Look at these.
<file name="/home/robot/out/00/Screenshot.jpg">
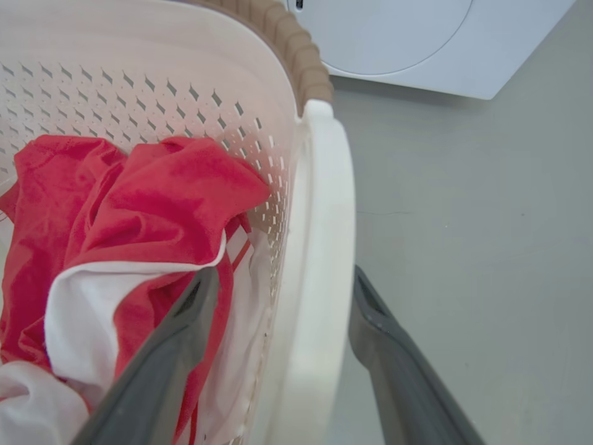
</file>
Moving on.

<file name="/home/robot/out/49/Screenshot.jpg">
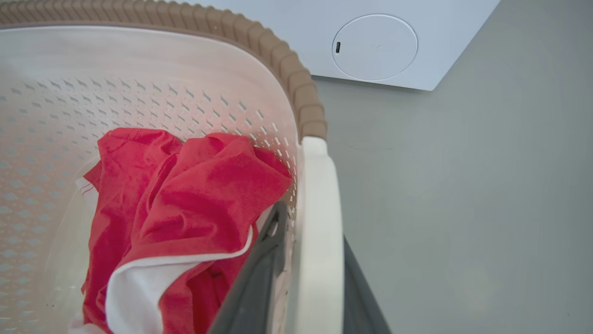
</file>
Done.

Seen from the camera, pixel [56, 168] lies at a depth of 21.4 cm.
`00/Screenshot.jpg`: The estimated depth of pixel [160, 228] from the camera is 12.3 cm.
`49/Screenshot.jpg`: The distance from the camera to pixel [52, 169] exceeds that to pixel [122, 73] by 5.0 cm.
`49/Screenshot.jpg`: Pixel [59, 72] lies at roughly 16.6 cm from the camera.
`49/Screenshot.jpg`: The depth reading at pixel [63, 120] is 20.2 cm.
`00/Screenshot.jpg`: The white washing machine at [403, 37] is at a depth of 22.9 cm.
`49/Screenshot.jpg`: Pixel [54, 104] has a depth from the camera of 18.9 cm.
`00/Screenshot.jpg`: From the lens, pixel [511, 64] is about 23.4 cm away.
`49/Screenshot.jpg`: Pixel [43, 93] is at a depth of 18.2 cm.
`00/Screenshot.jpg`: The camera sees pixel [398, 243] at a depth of 21.8 cm.
